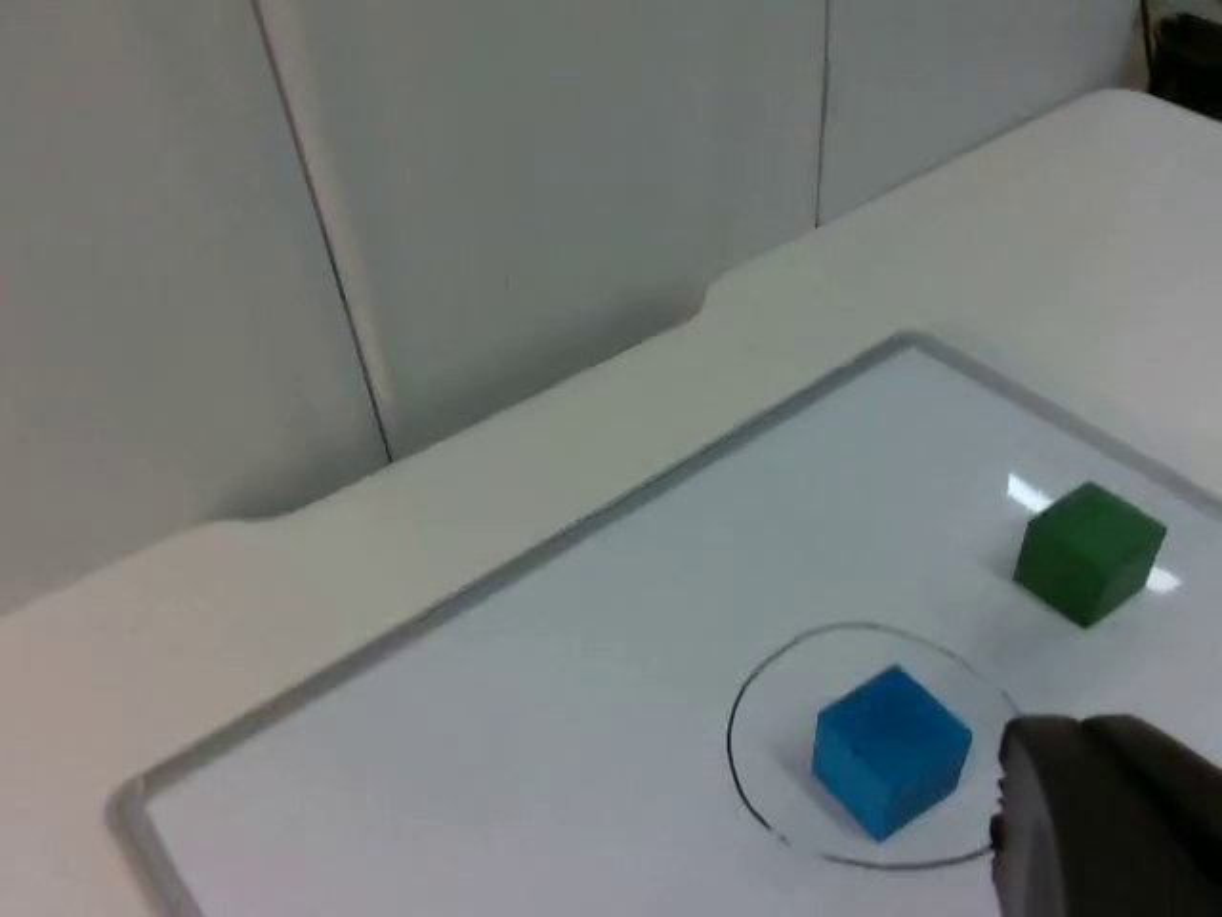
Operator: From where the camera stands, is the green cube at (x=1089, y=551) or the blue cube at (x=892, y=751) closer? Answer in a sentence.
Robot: For the green cube at (x=1089, y=551) versus the blue cube at (x=892, y=751), closer to the camera is the blue cube.
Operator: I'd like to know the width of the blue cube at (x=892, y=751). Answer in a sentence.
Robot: Width-wise, the blue cube at (x=892, y=751) comes in at 2.6 inches.
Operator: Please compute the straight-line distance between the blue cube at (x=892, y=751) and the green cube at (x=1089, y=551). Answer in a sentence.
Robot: The actual distance between the blue cube at (x=892, y=751) and the green cube at (x=1089, y=551) is close to 6.5 inches.
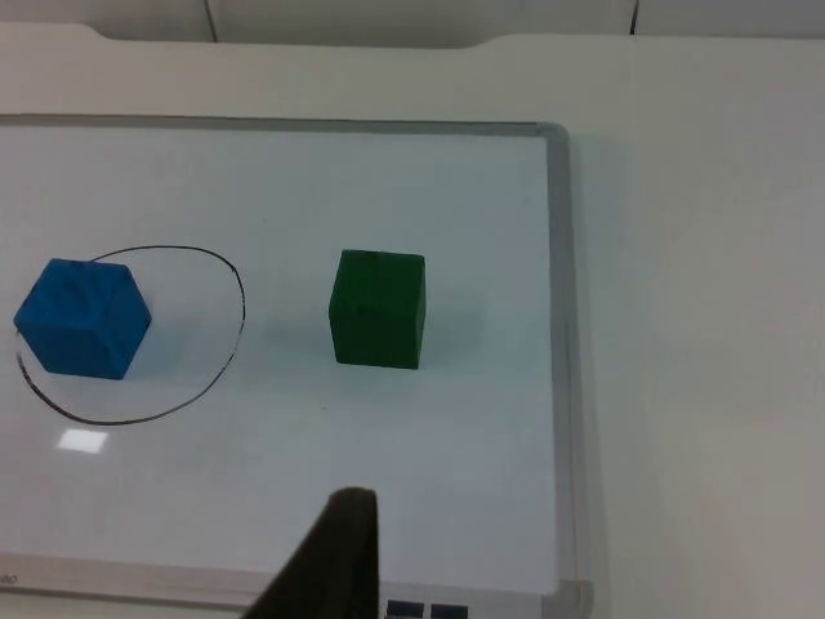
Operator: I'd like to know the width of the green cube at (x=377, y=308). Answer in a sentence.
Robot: Width-wise, the green cube at (x=377, y=308) comes in at 2.1 inches.
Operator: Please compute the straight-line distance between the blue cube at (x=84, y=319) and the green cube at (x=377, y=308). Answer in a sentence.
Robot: The actual distance between the blue cube at (x=84, y=319) and the green cube at (x=377, y=308) is close to 6.4 inches.
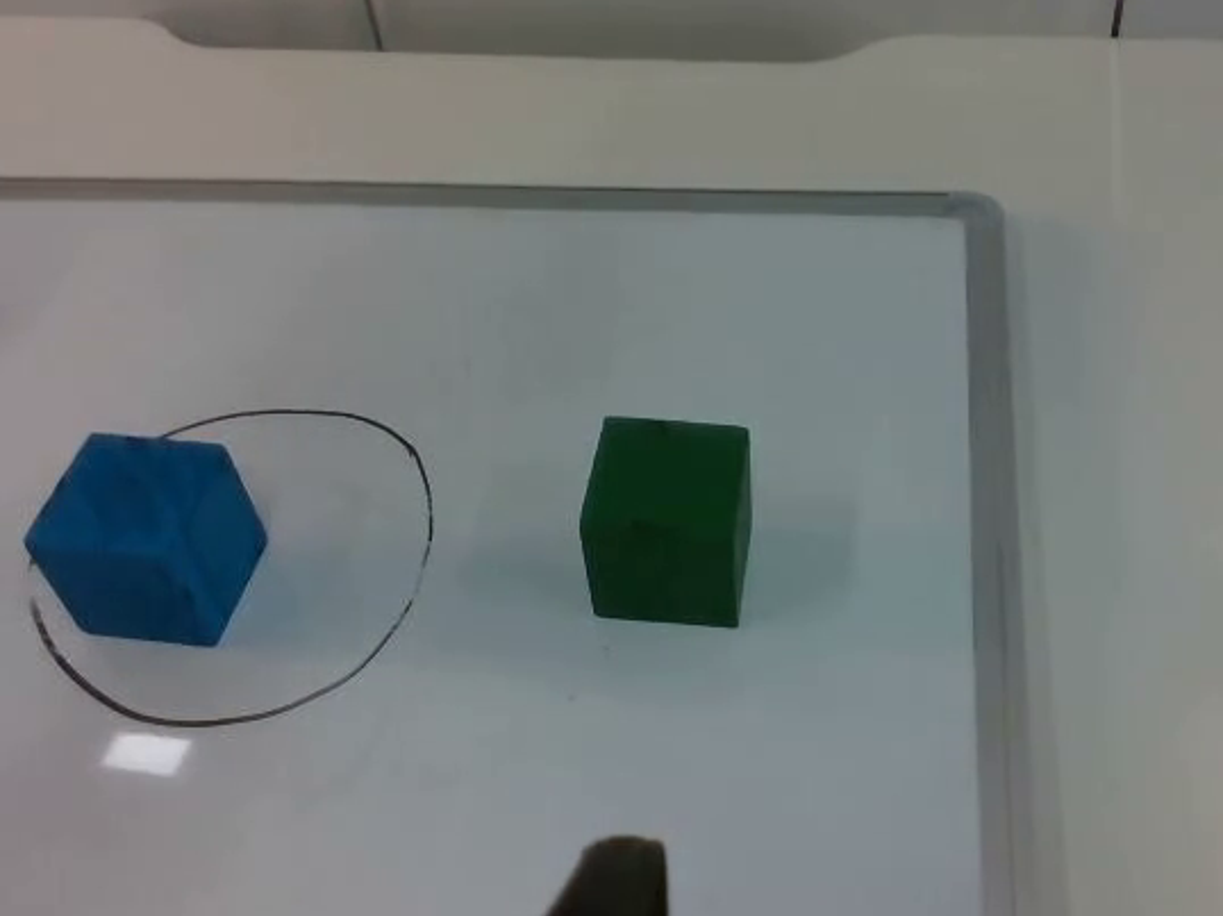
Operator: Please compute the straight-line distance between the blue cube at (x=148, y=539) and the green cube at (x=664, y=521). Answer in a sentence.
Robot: The actual distance between the blue cube at (x=148, y=539) and the green cube at (x=664, y=521) is close to 6.4 inches.
